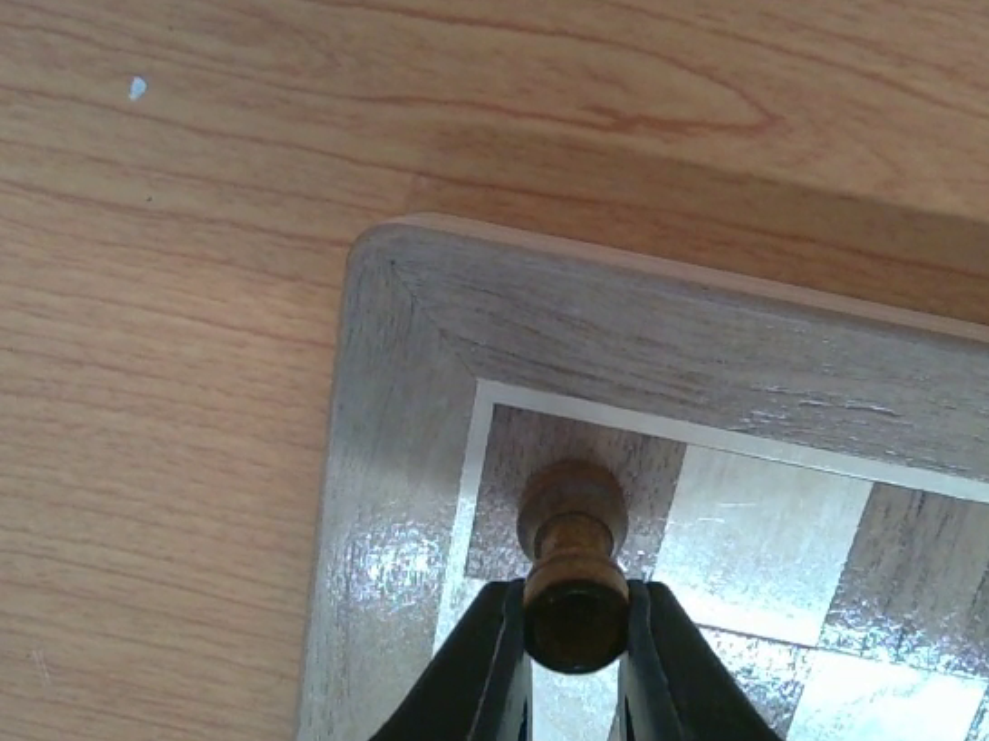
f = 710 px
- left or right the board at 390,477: left
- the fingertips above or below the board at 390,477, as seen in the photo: below
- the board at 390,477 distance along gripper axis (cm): 2
